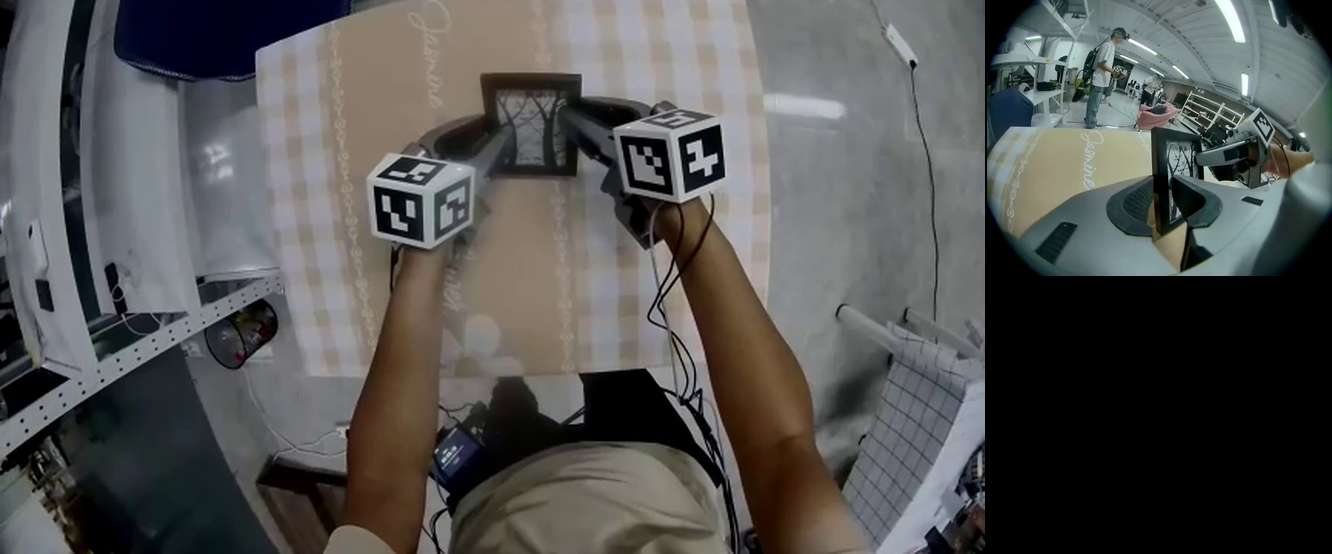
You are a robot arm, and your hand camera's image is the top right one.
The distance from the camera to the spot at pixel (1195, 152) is 0.15 m.
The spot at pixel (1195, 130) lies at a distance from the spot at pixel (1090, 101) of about 4.28 m.
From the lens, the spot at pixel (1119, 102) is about 3.35 m away.
